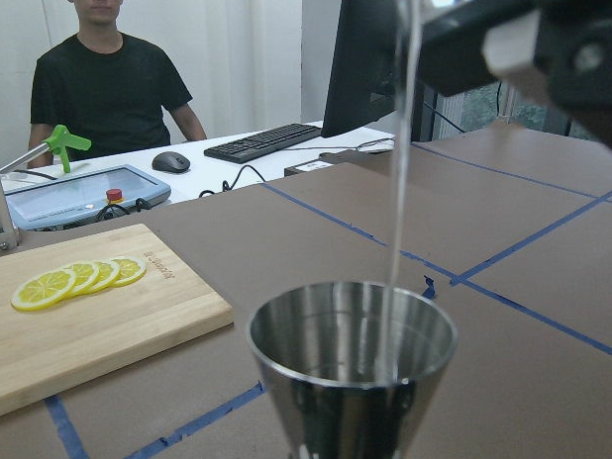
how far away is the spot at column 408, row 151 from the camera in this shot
Close to 99.9 centimetres.
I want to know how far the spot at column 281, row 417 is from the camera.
About 22.9 centimetres.
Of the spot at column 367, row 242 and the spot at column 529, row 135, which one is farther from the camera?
Farther: the spot at column 529, row 135
